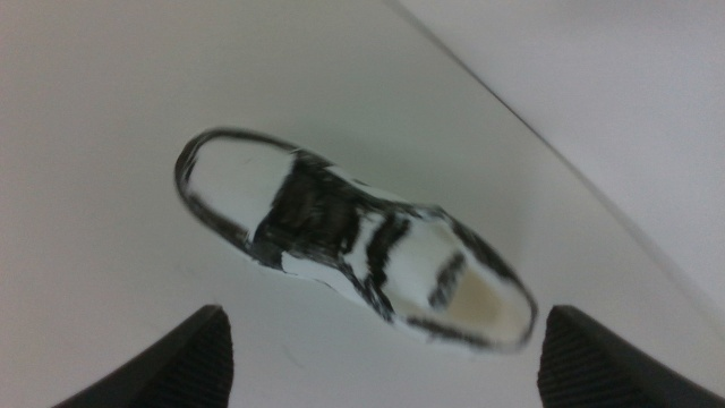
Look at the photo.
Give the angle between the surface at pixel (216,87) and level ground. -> Roughly 0°.
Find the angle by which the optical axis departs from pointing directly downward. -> Roughly 12°.
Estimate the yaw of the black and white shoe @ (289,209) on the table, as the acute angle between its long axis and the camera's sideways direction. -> Roughly 29°.
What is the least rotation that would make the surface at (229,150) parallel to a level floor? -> Roughly 13°.
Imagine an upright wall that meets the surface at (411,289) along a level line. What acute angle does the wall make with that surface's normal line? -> Roughly 22°.
